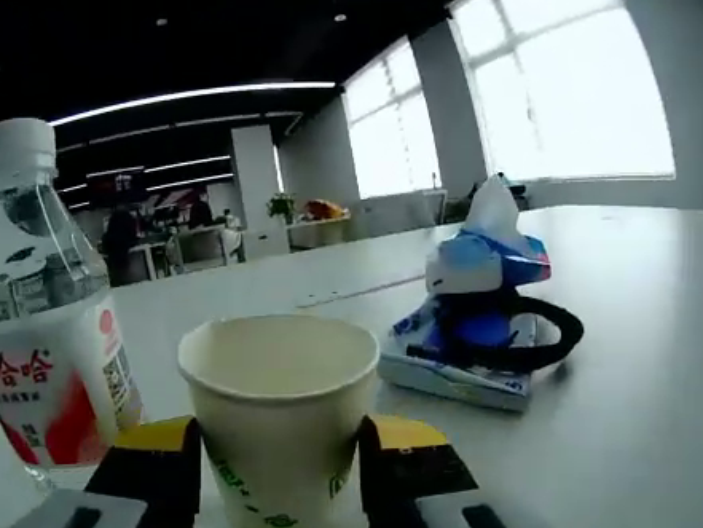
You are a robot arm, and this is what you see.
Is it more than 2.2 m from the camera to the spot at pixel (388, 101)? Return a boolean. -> true
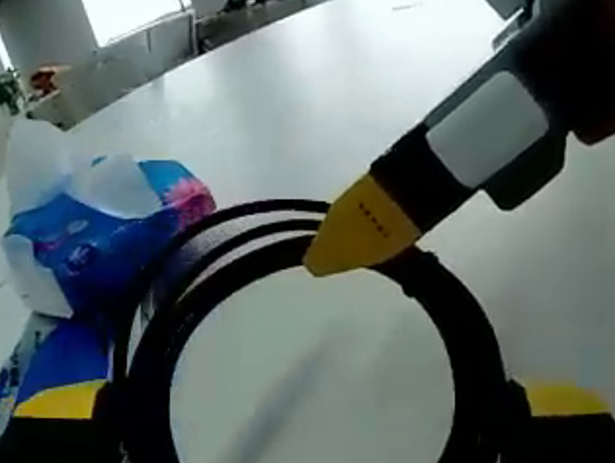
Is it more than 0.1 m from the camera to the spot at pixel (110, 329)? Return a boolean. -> true
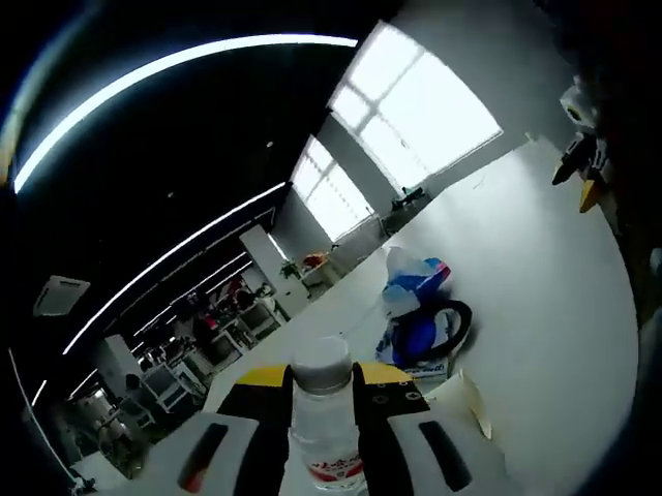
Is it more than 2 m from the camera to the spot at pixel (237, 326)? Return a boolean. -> true
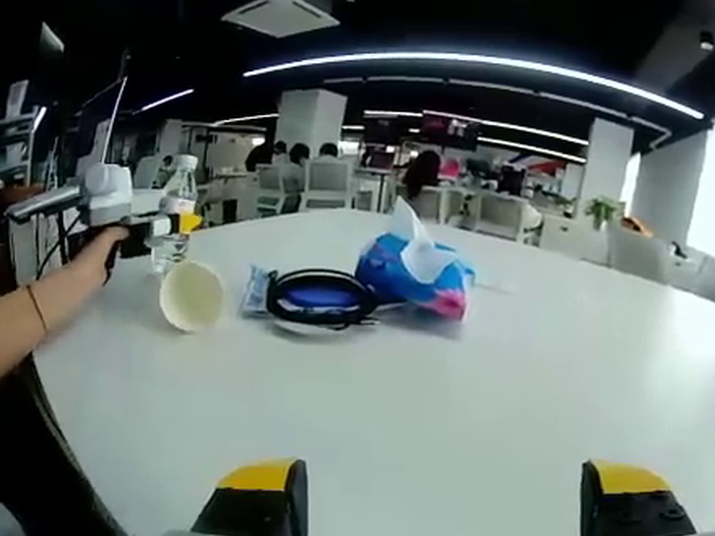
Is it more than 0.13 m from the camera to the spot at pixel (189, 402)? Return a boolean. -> true
